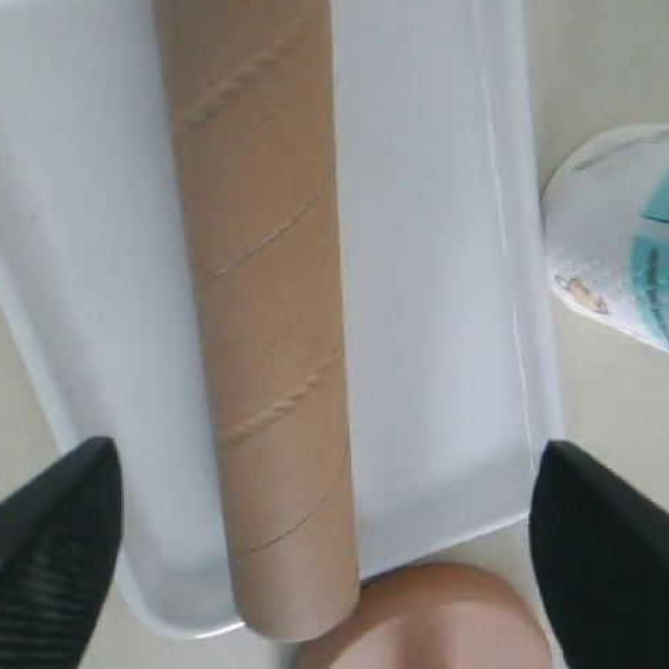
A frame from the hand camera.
How far above or below the gripper's pointing line is the tray at column 38, row 94 in the wrist camera image, in centimeters? Up by 5.8 cm
distance gripper fingertips→the roll at column 248, row 80, in centimeters? 11.4 cm
How far should you strafe to line up with the tray at column 38, row 94, in centimeters? Left by 9.4 cm
How far must I push the gripper forward so the fingertips line up with the tray at column 38, row 94, in centimeters? 13.1 cm
